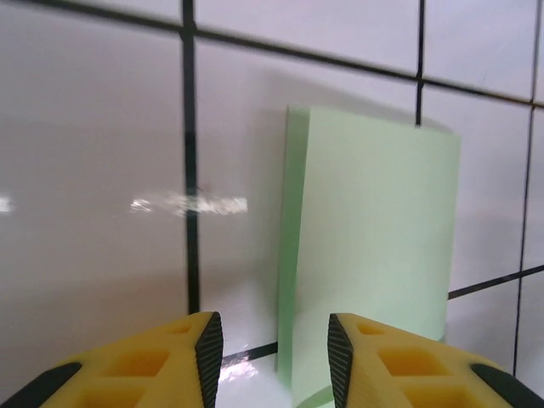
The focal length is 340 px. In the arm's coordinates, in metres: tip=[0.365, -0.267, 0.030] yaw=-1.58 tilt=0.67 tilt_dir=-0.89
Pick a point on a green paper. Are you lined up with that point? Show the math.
Green paper: pixel (371, 183)
Spot straight below the gripper: (245, 308)
Gap right in the image ≈ 0.055 m
Gap up in the image ≈ 0.042 m
Image right, in the arm's axes = (cos(yaw), sin(yaw)) = (cos(-1.58), sin(-1.58)) = (-0.009, -1.000)
Image up, in the arm's axes = (-sin(yaw), cos(yaw)) = (1.000, -0.009)
Move = gap right × image right + gap up × image up = 0.055 × (-0.009, -1.000) + 0.042 × (1.000, -0.009) = (0.042, -0.055) m
Target = tip + move = (0.365, -0.267) + (0.042, -0.055) = (0.407, -0.322) m
Distance to move = √(0.042² + (-0.055)²) = 0.069 m
Lined up (within 0.02 m)? 0.069 ≥ 0.02, so no
